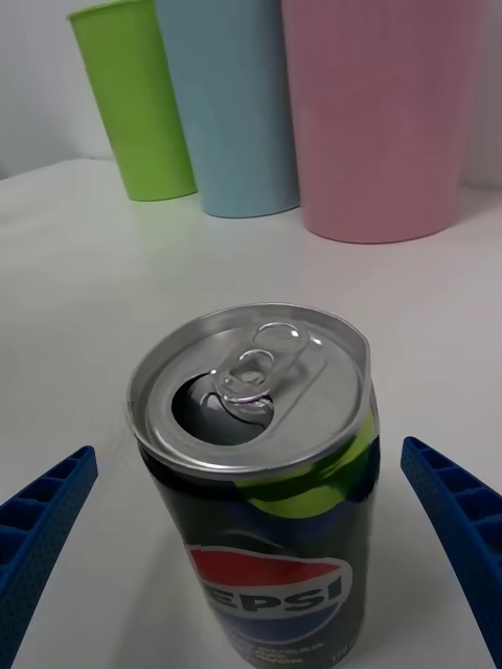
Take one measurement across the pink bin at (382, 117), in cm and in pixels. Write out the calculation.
Real size ≈ 14.1 cm
Edges: (294, 121), (469, 121)
Size in pixels = 469 − 294 = 175 px
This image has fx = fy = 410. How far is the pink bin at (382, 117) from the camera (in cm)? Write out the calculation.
Depth = focal length × real size ÷ size in pixels = 410 × 14.1 ÷ 175 = 33.0 cm
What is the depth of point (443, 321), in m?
0.260
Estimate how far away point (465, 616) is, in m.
0.131
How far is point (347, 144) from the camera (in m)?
0.326
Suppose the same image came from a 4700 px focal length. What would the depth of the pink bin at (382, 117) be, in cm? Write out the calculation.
Depth = focal length × real size ÷ size in pixels = 4700 × 14.1 ÷ 175 = 378.7 cm
